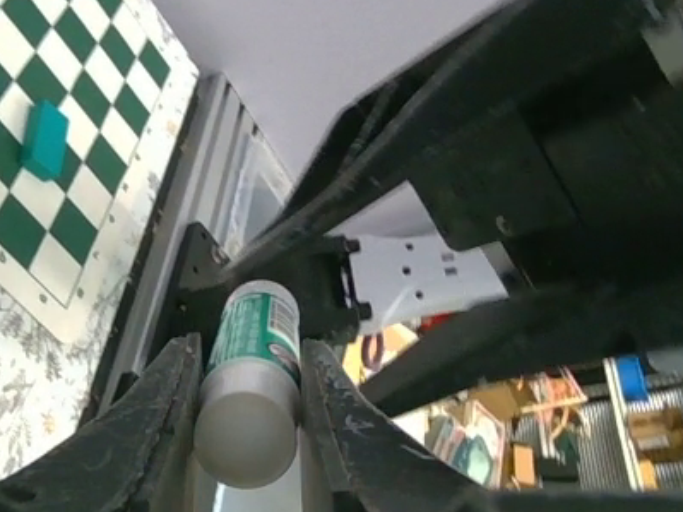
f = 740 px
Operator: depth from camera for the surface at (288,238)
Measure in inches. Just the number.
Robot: 7.4
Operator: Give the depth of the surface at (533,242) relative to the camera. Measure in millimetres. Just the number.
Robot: 225
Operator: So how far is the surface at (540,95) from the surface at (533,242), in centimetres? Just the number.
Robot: 6.0
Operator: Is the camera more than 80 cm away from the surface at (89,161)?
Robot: No.
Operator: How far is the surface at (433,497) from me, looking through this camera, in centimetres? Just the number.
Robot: 7.3
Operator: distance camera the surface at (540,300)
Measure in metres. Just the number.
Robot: 0.206
